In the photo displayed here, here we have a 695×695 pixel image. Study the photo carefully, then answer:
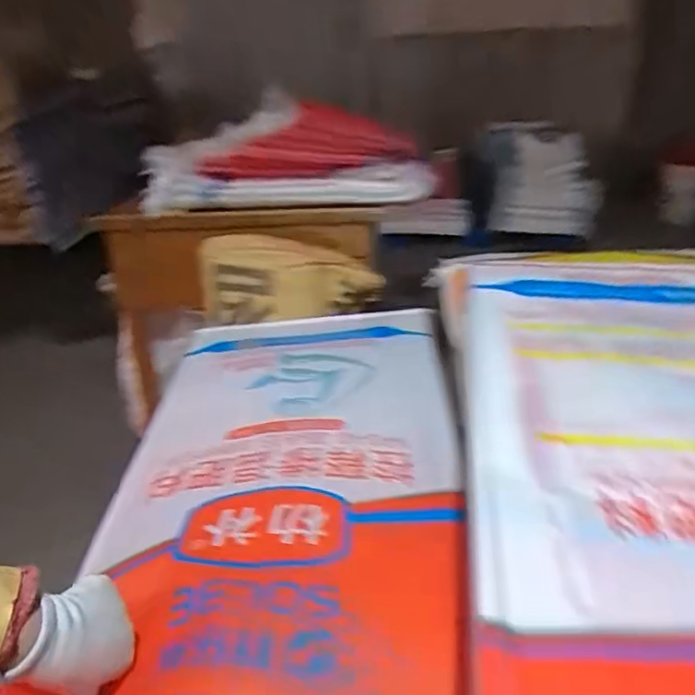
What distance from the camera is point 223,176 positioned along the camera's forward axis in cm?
115.3

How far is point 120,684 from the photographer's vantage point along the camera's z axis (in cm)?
48.9

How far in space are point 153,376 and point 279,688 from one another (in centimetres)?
97.1

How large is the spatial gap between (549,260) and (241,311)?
571 mm

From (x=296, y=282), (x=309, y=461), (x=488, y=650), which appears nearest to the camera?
(x=488, y=650)

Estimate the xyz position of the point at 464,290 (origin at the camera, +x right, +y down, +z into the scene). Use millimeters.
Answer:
(167, -81, 832)

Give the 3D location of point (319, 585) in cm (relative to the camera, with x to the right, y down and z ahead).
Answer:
(-2.5, 21.0, 51.2)

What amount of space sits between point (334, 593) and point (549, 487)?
207mm

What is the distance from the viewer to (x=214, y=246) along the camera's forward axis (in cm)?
109.1

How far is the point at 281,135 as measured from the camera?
3.538 feet

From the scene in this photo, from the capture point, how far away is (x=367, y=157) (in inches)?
44.46

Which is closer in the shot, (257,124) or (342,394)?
(342,394)

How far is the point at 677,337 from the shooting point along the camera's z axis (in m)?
0.690

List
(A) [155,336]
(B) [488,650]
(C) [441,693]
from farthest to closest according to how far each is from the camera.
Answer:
1. (A) [155,336]
2. (C) [441,693]
3. (B) [488,650]

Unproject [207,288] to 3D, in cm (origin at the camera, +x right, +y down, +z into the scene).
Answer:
(-26.6, -11.1, 110.5)

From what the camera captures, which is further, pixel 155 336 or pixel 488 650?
pixel 155 336

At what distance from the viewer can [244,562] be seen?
0.528 meters

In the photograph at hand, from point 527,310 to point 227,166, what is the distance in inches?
26.94

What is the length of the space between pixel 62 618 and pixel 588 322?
62.9 cm

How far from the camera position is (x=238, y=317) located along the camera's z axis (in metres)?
1.140

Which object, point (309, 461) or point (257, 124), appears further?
point (257, 124)

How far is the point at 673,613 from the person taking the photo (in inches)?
14.59

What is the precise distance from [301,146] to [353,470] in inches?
26.96
